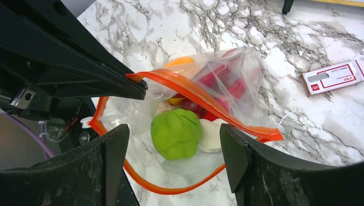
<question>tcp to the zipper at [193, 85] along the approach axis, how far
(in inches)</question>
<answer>About 0.9 inches</answer>
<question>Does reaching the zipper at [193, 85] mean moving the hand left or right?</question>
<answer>Right</answer>
